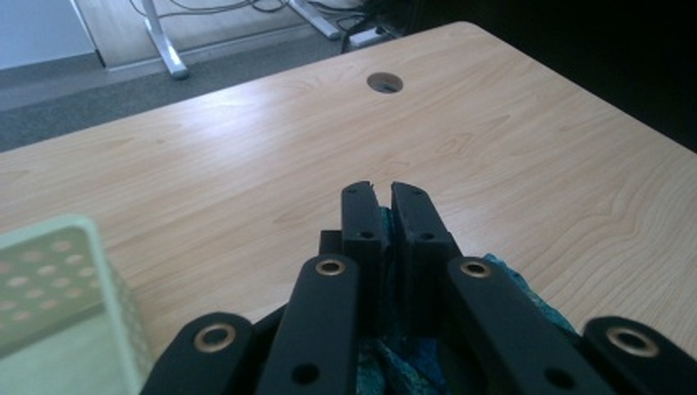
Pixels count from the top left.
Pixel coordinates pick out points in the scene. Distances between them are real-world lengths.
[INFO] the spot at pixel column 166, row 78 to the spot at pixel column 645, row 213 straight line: 159.7 cm.
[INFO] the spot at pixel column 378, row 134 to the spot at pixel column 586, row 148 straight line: 24.8 cm.
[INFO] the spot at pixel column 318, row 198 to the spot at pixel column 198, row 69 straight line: 142.8 cm.
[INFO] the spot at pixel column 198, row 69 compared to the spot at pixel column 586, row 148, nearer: The spot at pixel column 586, row 148.
